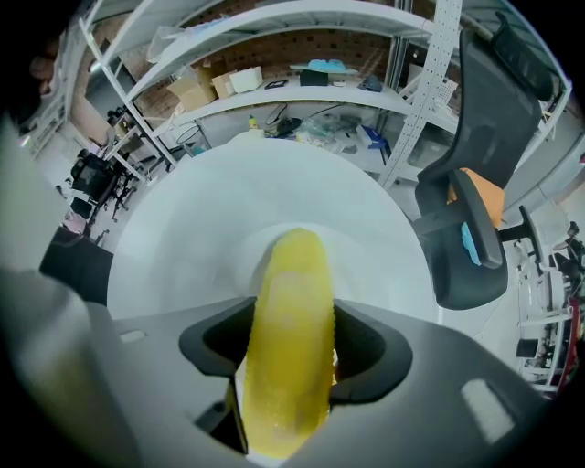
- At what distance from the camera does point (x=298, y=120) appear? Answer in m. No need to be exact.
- About 1.00 metres.
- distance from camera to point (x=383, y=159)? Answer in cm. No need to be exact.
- Its depth is about 81 centimetres.
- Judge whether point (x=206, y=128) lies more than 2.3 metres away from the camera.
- No
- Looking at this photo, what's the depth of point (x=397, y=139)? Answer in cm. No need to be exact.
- Estimated at 88 centimetres.
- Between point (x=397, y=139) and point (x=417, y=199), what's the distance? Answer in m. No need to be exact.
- Best guess: 0.89 metres.
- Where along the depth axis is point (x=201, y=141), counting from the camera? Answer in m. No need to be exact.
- Depth: 0.87 metres.
